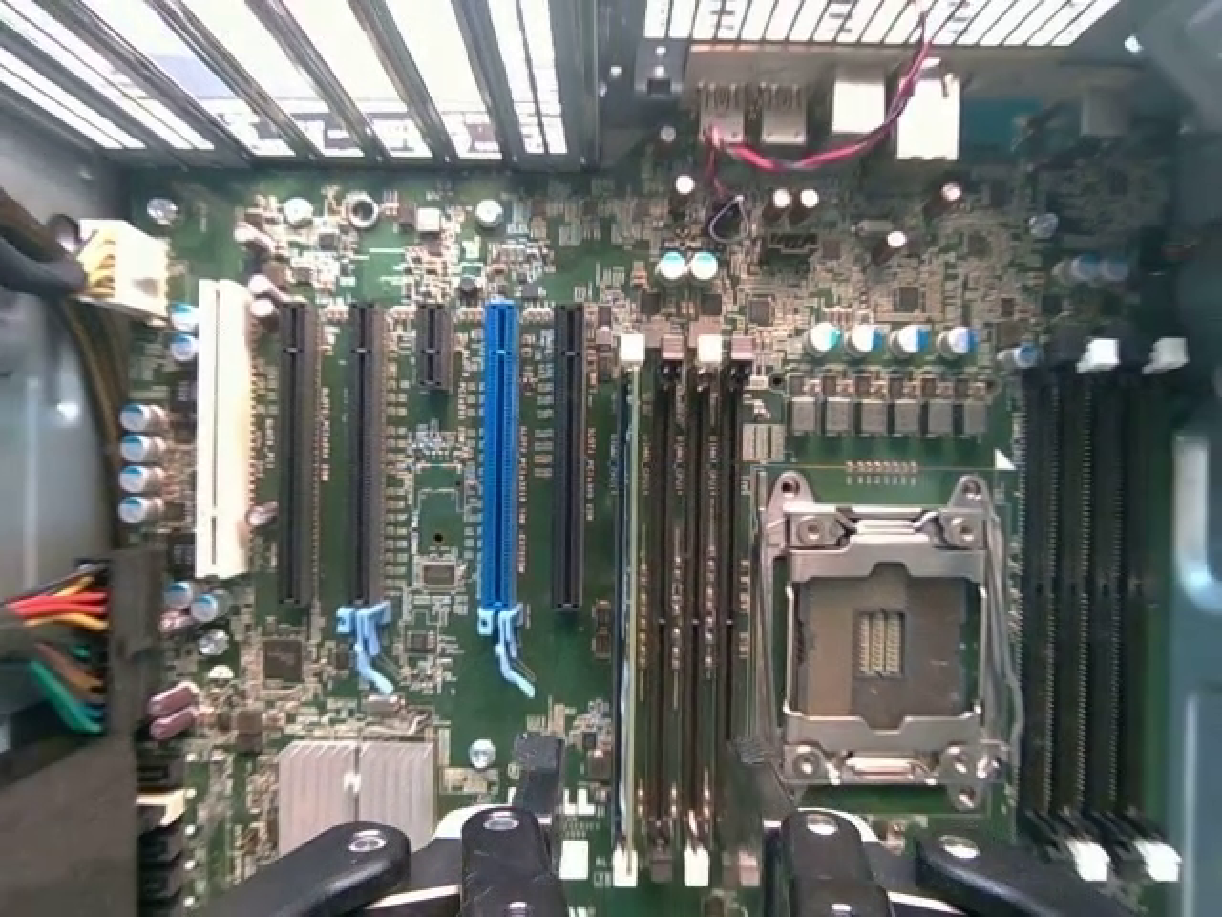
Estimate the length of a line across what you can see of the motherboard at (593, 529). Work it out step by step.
Real size ≈ 31.8 cm
Edges: (130, 531), (1158, 527)
Size in the image = √((1158 - 130)² + (531 - 527)²) = 1028 px
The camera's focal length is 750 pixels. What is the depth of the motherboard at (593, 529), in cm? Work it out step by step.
Distance from the camera = focal length · real size / size in the image = 750 · 31.8 / 1028 = 23.2 cm
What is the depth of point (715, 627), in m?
0.229
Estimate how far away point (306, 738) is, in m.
0.231
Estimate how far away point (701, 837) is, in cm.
22.4
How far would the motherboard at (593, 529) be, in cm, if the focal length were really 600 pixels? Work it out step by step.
Distance from the camera = focal length · real size / size in the image = 600 · 31.8 / 1028 = 18.6 cm
